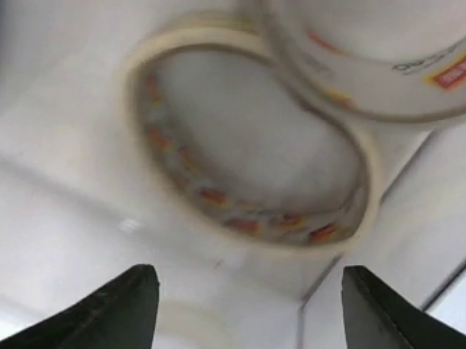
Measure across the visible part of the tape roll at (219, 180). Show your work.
True span ≈ 11.3 cm
Edges: (141, 42), (351, 245)
Span in pixels = sqrt((351 - 141)^2 + (245 - 42)^2) = 292 px
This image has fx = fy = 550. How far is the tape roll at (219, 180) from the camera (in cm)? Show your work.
Distance from the camera = focal length * true span / span in pixels = 550 * 11.3 / 292 = 21.3 cm
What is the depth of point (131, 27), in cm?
20.2
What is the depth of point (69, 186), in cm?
24.5
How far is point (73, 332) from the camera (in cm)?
9.4
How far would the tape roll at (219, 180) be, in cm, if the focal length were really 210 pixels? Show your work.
Distance from the camera = focal length * true span / span in pixels = 210 * 11.3 / 292 = 8.1 cm
